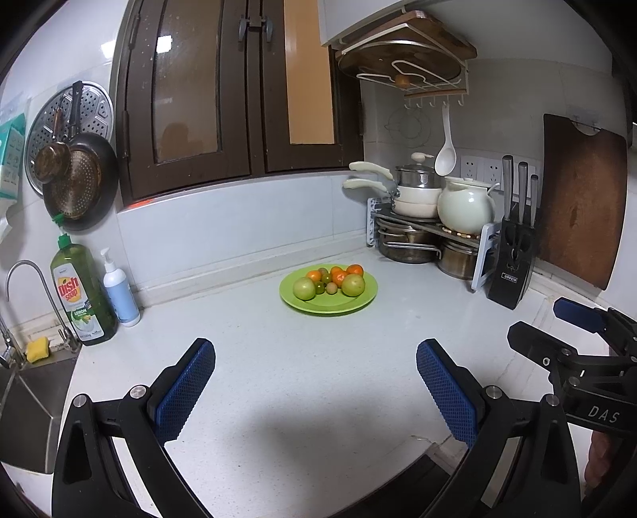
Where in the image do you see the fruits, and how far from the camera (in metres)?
(329, 280), 0.577 metres

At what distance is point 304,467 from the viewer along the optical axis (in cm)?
20.9

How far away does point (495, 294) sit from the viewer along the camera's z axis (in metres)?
0.470

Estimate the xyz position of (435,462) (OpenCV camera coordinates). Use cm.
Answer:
(14.6, 23.5, 20.3)

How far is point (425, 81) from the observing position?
46.1 centimetres

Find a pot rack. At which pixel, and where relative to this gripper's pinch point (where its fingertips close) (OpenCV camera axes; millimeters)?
(489,247), offset (413, -89, 345)

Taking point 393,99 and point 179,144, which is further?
point 393,99

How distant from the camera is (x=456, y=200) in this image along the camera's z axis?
49.2cm

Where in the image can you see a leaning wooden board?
(581,223)

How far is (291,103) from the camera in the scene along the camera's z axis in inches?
24.24

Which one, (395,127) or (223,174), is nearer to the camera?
(223,174)

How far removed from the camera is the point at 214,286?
60.8cm

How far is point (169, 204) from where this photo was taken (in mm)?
493

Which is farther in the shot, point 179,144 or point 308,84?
point 308,84

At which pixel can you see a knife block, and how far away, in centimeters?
(514, 263), 41.6 centimeters

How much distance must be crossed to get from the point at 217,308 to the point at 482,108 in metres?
0.916

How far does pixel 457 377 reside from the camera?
0.250 feet

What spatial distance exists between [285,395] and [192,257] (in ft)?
1.403

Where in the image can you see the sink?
(28, 394)

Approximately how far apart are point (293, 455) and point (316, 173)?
69.8 centimetres

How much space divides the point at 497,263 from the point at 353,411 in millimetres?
463

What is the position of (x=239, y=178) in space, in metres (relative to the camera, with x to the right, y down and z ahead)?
(-0.213, -0.253, 0.622)

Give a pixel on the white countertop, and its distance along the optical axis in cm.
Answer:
(279, 378), 34.0 cm
